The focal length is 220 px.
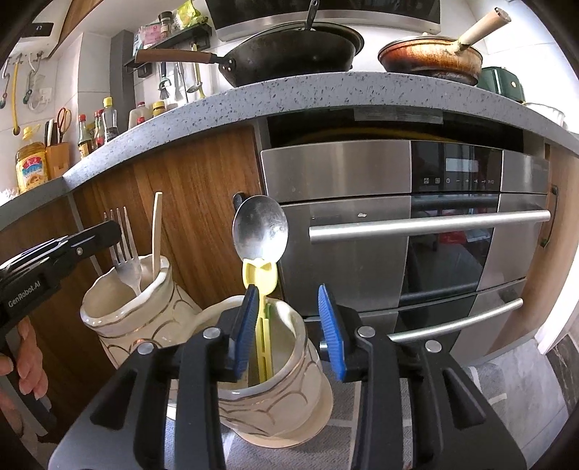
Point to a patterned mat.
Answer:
(499,376)

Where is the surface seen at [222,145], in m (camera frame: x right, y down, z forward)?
(-0.086, -0.123, 0.272)

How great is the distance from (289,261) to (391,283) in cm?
17.4

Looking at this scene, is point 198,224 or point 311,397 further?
point 198,224

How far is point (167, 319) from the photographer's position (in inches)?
4.78

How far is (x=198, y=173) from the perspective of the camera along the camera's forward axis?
29.2 centimetres

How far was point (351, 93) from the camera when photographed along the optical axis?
203 mm

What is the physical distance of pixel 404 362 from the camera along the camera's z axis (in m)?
0.06

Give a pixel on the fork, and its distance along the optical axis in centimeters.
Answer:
(125,249), 14.9 centimeters

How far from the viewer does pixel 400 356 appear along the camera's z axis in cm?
6.5

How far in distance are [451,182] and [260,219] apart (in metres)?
0.29

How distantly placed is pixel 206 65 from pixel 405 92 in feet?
2.75

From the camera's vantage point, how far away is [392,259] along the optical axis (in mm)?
319

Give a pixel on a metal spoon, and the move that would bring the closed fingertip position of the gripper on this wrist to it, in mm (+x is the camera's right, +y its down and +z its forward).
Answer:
[260,225], offset (-19, -44, 23)

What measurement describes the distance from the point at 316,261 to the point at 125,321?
0.28 meters

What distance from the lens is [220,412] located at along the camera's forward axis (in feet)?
0.31

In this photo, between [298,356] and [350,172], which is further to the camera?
[350,172]

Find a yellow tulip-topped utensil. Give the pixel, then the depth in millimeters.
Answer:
(261, 278), 145 millimeters

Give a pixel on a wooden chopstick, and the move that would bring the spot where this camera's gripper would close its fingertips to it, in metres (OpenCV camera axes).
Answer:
[156,235], offset (-0.080, -0.037, -0.011)

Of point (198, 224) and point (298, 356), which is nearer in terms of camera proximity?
point (298, 356)

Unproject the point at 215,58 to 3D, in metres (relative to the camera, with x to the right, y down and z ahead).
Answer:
(-0.154, -0.388, 0.348)

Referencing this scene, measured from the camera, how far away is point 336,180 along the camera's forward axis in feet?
0.91
